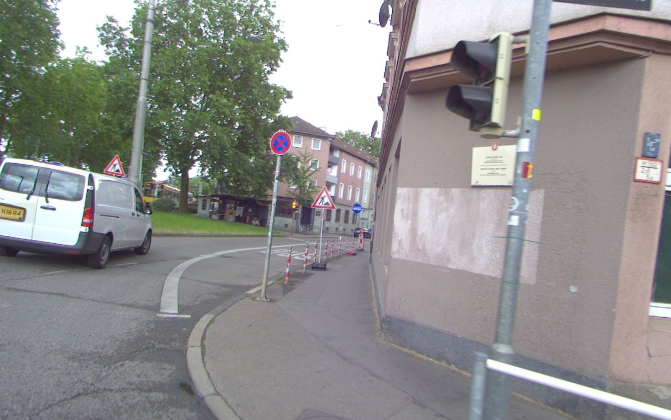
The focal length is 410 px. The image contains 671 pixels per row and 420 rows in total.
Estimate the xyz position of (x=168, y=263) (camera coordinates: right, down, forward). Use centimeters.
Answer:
(-432, 134, 1072)

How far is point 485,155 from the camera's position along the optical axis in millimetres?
4473

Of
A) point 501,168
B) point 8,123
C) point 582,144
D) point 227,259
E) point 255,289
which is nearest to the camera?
point 582,144

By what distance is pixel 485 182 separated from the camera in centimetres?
446

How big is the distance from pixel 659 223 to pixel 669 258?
53 cm

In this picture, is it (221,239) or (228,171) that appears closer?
(221,239)

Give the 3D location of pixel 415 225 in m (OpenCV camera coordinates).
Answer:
(0.98, 0.19, 5.06)

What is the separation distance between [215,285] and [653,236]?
296 inches

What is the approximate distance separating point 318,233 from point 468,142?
42834 mm

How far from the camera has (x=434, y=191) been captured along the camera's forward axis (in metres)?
4.94

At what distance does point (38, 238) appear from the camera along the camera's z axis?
7358 mm

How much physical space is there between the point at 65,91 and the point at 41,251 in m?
49.2

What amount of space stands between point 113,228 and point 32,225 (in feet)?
5.33

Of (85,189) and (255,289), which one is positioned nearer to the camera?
(85,189)

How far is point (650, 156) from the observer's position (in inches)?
137

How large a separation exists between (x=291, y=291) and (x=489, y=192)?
5384 millimetres

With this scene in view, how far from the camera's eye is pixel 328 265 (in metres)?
15.6

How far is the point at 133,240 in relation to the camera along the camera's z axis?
1053cm

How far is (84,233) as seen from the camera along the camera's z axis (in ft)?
24.8

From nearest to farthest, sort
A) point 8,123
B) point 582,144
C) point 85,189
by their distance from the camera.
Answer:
point 582,144, point 85,189, point 8,123

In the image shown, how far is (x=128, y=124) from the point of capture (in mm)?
28401

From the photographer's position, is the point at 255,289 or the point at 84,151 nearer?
the point at 255,289

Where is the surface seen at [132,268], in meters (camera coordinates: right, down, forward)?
(-4.52, 1.25, 9.27)
